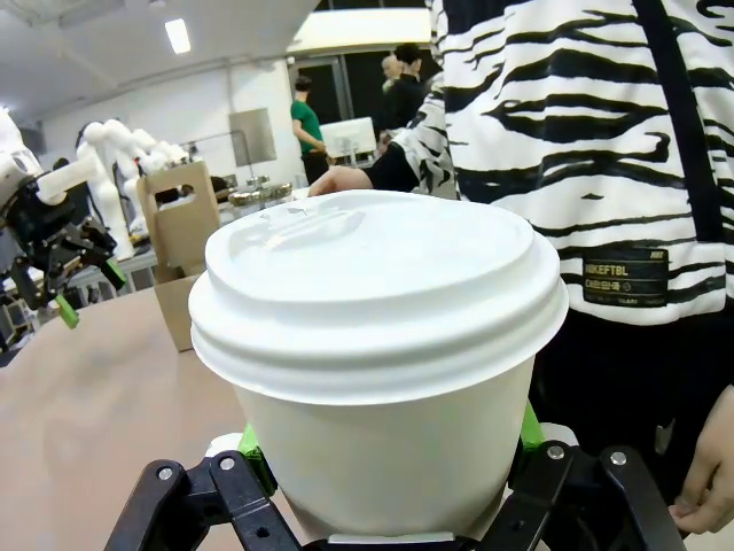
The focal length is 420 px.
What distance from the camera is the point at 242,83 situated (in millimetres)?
5668

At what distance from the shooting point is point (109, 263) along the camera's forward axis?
0.464 m

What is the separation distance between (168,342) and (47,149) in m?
6.611

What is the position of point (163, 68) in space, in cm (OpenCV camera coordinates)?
(-282.4, -298.2, 476.4)

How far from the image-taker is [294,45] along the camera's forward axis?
5572mm

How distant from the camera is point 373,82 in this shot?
636.4 centimetres

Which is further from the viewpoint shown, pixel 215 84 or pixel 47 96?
pixel 215 84

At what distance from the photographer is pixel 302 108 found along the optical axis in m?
3.998

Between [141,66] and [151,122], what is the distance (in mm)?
1147

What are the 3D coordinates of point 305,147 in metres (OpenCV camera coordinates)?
(-0.651, -1.436, 4.220)

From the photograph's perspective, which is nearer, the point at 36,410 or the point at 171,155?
the point at 36,410

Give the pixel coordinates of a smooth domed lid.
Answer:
[367,277]

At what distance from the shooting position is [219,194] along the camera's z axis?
206.4cm

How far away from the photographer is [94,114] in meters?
4.967

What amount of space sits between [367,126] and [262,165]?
1930 millimetres

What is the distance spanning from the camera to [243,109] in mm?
5770

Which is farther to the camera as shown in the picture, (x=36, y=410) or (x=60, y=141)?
(x=60, y=141)

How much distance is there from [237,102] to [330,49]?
1.688 metres
